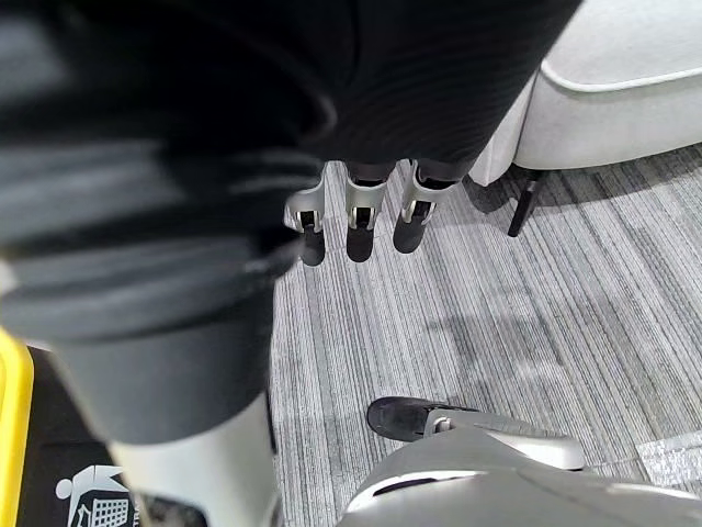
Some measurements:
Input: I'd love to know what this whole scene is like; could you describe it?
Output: The view looks down past a robot's hand, whose dark palm and grey, black-tipped fingers fill much of the frame. Below it is a streaky grey carpet, with a light upholstered piece of furniture on a dark leg at the upper right. At the lower left there is a yellow edge beside a black surface printed with a white figure and basket symbol.
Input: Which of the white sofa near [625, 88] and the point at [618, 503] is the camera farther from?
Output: the white sofa near [625, 88]
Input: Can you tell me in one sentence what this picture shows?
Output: A robot hand with black-tipped fingers hangs over a grey striped carpet, with part of a pale upholstered seat at the upper right and something yellow and black at the lower left.
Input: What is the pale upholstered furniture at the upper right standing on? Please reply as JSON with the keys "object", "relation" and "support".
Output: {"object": "pale upholstered furniture", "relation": "on", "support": "grey striped carpet"}
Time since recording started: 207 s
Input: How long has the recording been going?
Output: 207 seconds
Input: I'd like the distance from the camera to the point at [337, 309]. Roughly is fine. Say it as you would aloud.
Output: six hundred fifty-four millimetres
